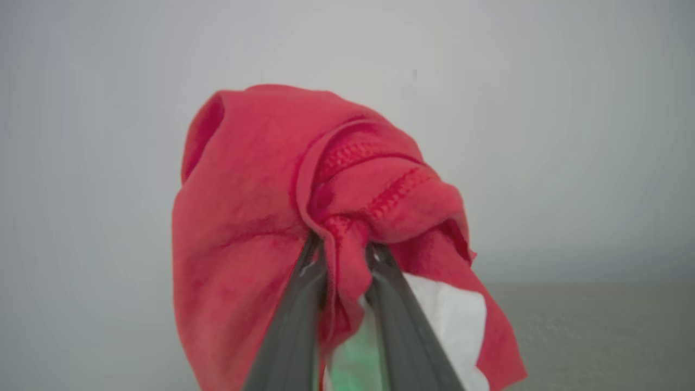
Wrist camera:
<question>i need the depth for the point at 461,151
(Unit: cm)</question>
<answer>44.8 cm</answer>
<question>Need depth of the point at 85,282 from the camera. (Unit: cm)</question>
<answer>49.2 cm</answer>
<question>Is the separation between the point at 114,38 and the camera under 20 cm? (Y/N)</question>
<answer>N</answer>
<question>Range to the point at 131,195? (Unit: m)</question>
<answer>0.516 m</answer>
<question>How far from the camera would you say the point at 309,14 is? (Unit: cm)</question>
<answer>38.5 cm</answer>
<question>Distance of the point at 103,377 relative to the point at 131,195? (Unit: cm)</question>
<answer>37.6 cm</answer>
